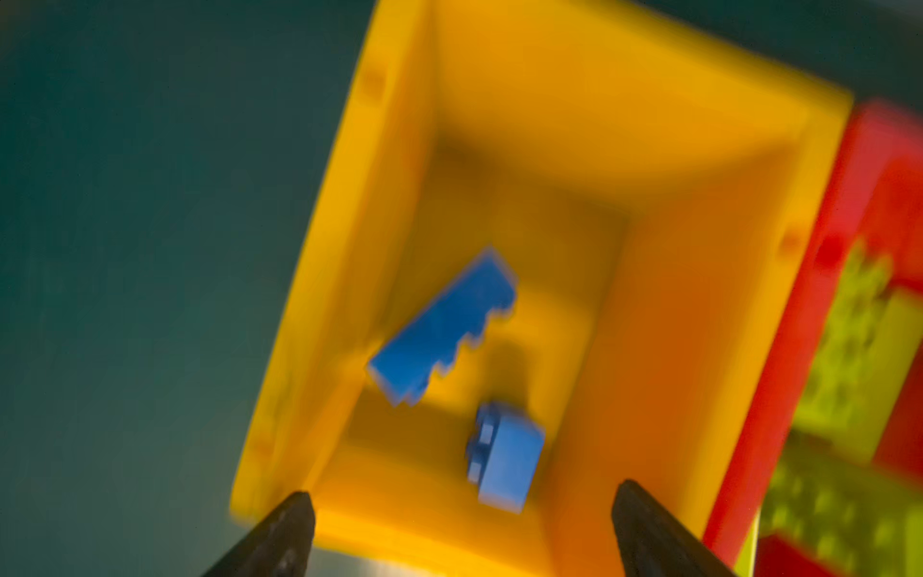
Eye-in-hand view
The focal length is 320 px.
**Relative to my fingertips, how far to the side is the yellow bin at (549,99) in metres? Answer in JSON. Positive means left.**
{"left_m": -0.031}

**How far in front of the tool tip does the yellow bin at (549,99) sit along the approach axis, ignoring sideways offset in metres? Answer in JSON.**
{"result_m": 0.056}

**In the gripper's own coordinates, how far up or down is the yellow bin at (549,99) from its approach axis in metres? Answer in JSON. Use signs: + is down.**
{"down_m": -0.098}

